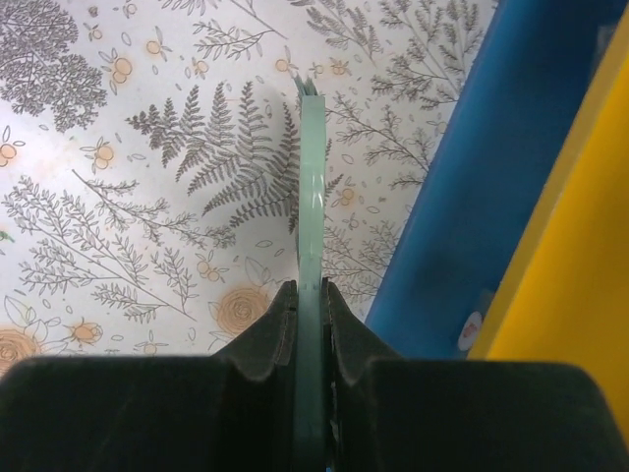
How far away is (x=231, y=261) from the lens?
0.298 meters

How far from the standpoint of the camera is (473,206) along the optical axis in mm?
317

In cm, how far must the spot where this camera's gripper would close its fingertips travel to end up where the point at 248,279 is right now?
16.2

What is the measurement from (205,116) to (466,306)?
259 mm

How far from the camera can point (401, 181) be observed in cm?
31.1

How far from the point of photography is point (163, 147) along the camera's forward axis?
0.900 ft

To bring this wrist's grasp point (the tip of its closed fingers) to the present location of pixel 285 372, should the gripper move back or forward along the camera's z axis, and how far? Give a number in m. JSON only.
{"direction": "back", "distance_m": 0.082}

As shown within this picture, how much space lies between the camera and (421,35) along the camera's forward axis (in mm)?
293

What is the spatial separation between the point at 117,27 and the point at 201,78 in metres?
0.062

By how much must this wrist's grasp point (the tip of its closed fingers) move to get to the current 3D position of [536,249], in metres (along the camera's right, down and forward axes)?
(0.105, -0.015, 0.030)

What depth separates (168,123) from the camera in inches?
10.71

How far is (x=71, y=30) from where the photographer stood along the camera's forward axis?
25.1cm

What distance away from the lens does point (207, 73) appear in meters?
0.271

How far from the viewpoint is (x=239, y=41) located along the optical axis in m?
0.271

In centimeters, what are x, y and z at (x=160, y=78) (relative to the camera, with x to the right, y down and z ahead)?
(-10.7, -11.2, 26.6)

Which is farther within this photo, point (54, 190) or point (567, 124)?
point (567, 124)

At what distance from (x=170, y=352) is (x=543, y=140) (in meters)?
0.347

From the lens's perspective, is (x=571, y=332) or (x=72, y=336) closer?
(x=571, y=332)

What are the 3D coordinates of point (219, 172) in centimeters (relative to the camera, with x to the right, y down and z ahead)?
(-7.0, -5.0, 28.4)

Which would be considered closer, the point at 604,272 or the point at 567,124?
the point at 604,272

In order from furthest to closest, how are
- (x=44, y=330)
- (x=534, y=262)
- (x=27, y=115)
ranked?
(x=44, y=330) → (x=27, y=115) → (x=534, y=262)

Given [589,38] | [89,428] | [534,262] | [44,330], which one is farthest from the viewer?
[589,38]

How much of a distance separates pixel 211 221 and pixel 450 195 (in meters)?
0.190

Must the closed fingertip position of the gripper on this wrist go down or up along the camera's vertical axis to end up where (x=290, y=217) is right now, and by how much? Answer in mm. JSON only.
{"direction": "up", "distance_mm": 37}

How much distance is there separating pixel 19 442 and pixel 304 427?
8.2cm

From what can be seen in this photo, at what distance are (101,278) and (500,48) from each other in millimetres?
351

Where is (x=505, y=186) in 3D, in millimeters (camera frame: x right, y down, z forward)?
(158, -45, 318)
